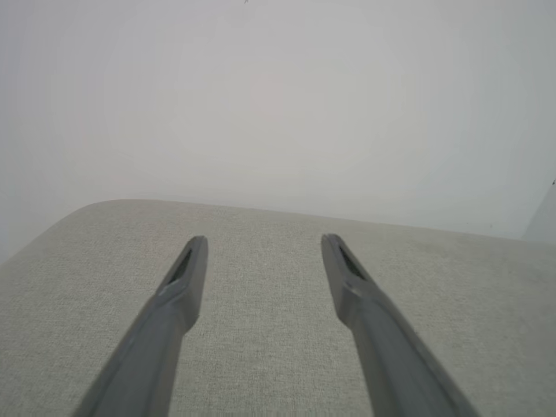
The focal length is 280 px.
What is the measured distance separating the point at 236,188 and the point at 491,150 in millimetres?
595

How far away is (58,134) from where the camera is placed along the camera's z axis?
598 mm

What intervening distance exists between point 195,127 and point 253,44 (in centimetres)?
20.0

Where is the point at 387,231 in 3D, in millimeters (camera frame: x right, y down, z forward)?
(187, 39, 489)

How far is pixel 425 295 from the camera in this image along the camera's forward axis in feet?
1.086

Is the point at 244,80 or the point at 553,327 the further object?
the point at 244,80

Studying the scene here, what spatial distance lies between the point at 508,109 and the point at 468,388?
63.5 centimetres

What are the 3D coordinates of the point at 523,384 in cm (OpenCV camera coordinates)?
(22.1, 15.8, 24.3)

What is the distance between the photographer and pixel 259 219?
1.538 feet

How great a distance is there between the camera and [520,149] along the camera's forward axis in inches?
26.09

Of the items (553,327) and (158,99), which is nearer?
(553,327)

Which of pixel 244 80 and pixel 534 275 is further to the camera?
pixel 244 80

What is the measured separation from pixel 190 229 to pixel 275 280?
0.519ft

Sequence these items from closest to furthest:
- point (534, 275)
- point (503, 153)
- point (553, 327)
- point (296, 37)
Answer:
1. point (553, 327)
2. point (534, 275)
3. point (296, 37)
4. point (503, 153)

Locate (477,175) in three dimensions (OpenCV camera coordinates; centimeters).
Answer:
(47.5, -7.8, 68.5)

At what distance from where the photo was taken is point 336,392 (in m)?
0.218

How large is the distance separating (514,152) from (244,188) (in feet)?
2.079

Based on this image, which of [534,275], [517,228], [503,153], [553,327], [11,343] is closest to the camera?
[11,343]

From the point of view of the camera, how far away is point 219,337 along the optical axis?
24.7 centimetres

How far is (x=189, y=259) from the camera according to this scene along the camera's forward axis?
0.087m

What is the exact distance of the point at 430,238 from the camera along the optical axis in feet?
1.586

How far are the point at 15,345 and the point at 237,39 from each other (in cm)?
56.3

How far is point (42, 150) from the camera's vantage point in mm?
610
